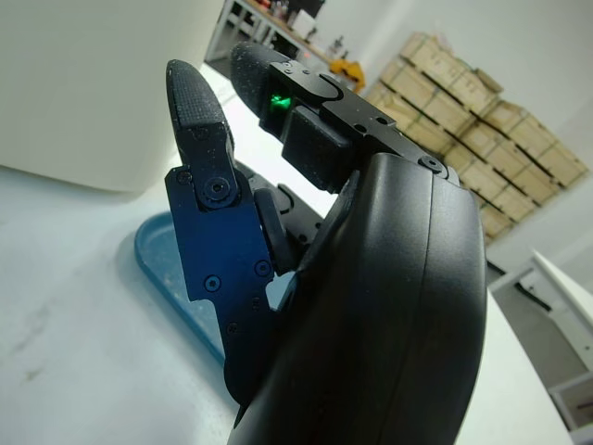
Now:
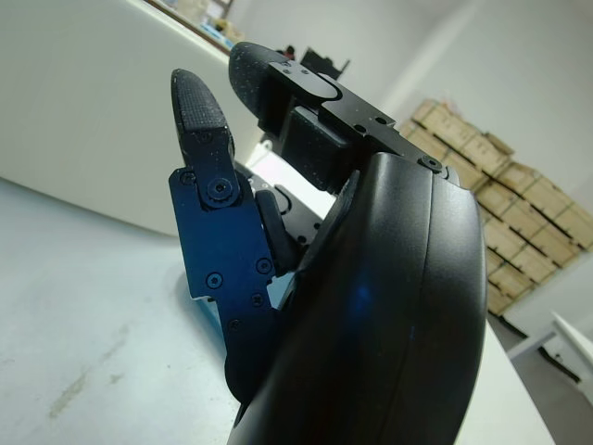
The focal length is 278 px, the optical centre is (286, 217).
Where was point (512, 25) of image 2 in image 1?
out of view
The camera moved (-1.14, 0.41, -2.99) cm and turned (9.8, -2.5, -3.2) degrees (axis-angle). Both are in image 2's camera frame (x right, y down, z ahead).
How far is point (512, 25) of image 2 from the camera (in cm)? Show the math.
In image 1: out of view, so can't triangulate
Depth by eye ≈ 252.6 cm
